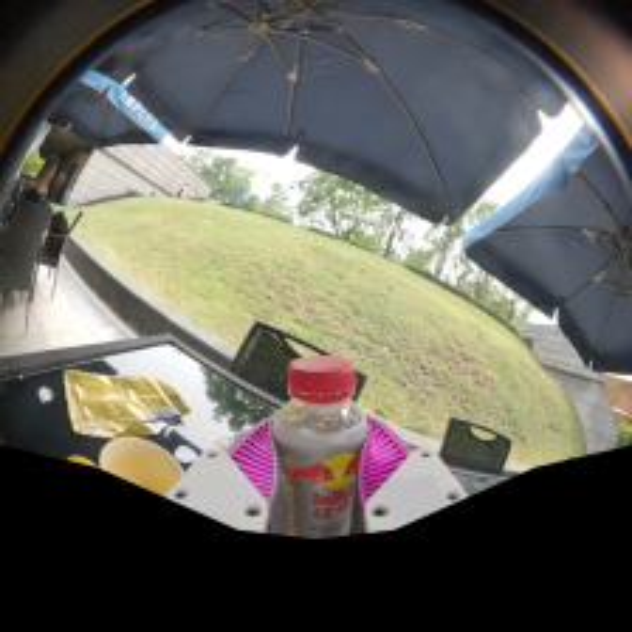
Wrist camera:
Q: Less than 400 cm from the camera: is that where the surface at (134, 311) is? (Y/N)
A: Y
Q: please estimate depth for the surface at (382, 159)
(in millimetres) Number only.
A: 1426
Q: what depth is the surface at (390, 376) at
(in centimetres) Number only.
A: 312.0
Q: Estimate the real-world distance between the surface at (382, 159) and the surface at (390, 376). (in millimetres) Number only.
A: 2601
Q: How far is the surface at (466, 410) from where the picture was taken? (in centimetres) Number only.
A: 304.1
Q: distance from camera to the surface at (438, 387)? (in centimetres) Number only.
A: 320.0
